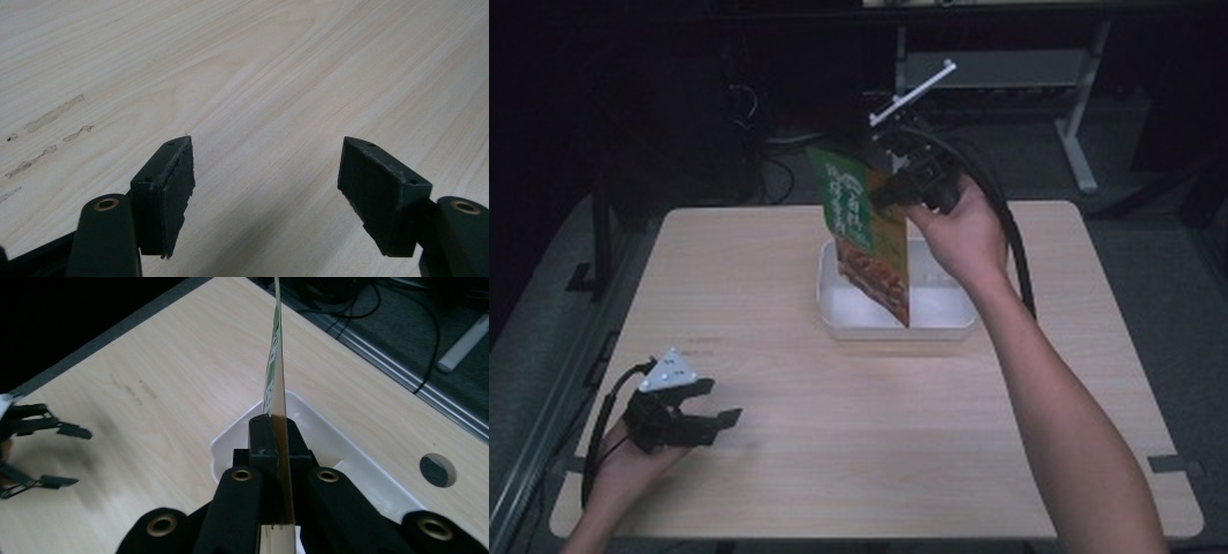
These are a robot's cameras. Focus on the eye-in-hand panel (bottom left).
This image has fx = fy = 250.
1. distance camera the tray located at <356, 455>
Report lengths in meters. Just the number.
0.289
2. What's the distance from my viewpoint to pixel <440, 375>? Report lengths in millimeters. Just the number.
1203
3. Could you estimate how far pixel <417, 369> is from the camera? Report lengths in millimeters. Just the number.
1222
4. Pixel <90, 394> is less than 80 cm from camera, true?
yes
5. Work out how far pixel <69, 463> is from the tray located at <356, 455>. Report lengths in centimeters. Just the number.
41.5
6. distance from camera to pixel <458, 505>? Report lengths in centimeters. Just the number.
33.8
